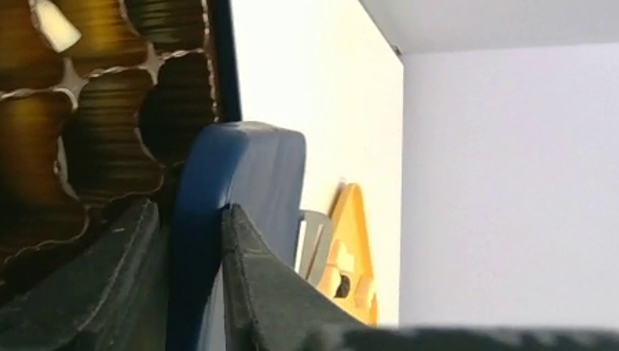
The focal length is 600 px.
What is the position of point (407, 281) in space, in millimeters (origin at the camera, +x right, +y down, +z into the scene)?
(156, 172, 1025)

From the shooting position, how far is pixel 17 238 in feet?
0.515

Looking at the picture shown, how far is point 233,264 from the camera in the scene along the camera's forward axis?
0.100 m

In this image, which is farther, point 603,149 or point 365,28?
point 603,149

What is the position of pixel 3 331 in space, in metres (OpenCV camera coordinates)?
(-0.036, 0.019, 0.067)

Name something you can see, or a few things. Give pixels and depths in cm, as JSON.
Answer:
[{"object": "gold-brown corrugated insert", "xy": [3, 164], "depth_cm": 16.4}]

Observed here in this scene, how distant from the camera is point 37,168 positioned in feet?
0.554

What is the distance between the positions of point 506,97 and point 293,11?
61.8cm

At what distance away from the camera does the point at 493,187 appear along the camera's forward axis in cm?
100.3

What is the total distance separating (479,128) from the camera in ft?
3.332

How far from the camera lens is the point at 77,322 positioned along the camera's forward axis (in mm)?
72

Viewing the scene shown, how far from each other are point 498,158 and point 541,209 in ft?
0.322

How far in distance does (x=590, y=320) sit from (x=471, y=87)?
1.276 ft

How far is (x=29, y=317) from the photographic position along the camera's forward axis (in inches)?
2.85

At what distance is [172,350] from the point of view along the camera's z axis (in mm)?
132

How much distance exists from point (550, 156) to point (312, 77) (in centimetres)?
58.1

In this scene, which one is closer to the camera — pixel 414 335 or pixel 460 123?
pixel 414 335

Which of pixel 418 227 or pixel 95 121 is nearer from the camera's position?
pixel 95 121
